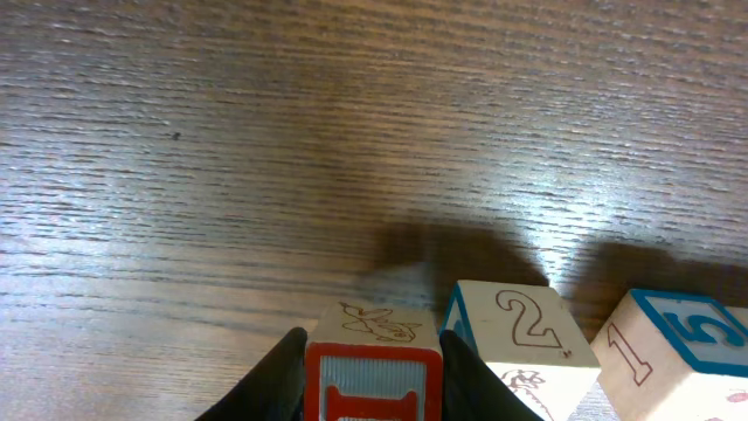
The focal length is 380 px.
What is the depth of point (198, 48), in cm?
7.8
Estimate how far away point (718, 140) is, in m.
0.09
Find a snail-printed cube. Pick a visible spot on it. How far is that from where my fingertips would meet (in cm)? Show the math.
Where the fingertips would meet: pixel (369, 348), depth ≈ 9.5 cm
Snail-printed cube: pixel (372, 363), depth ≈ 7.8 cm
Ahead = object depth − fingertip depth = 7.8 − 9.5 = -1.7 cm
Right of the fingertips ≈ 0.1 cm
Down from the fingertips ≈ -0.3 cm
Distance = √(ahead² + right² + down²) = √((-1.7)² + 0.1² + (-0.3)²) = 1.7 cm
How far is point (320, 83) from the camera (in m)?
0.08
